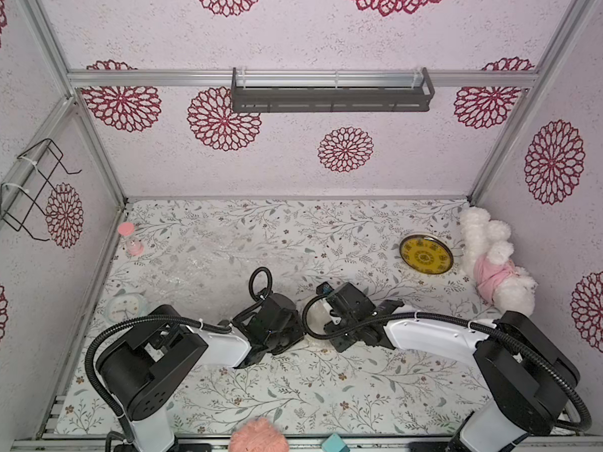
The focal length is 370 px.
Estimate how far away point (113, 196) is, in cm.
122.9
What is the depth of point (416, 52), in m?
0.91
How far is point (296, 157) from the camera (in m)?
1.17
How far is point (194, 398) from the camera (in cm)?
84.4
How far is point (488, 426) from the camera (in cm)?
57.6
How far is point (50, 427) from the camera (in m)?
0.82
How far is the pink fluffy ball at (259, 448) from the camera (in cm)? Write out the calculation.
Real size ≈ 11.7 cm
Opposite edges: (229, 448), (289, 448)
Apparent size = 289 − 229 = 60 px
Distance from the camera = focal length × real size ÷ apparent size = 370 × 11.7 ÷ 60 = 72.2 cm
